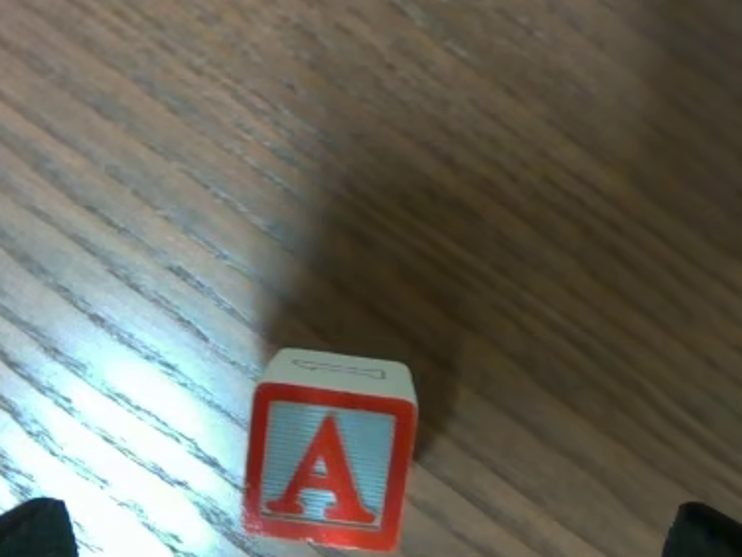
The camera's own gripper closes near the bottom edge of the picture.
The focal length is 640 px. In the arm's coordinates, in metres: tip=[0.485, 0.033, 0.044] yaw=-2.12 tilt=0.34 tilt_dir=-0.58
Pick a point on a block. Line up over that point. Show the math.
Block: at (332, 403)
Where the gripper would land: (354, 481)
Gap right in the picture ≈ -0.004 m
Gap up in the picture ≈ 0.014 m
Picture right, in the arm's axes = (cos(yaw), sin(yaw)) = (cos(-2.12), sin(-2.12)) = (-0.522, -0.853)
Picture up, in the arm's axes = (-sin(yaw), cos(yaw)) = (0.853, -0.522)
Move = gap right × picture right + gap up × picture up = -0.004 × (-0.522, -0.853) + 0.014 × (0.853, -0.522) = (0.014, -0.004) m
Goal = tip + move = (0.485, 0.033) + (0.014, -0.004) = (0.499, 0.029) m
Length of the move = √(0.014² + (-0.004)²) = 0.015 m
Lined up before the move (within 0.02 m)? 0.015 < 0.02, so yes
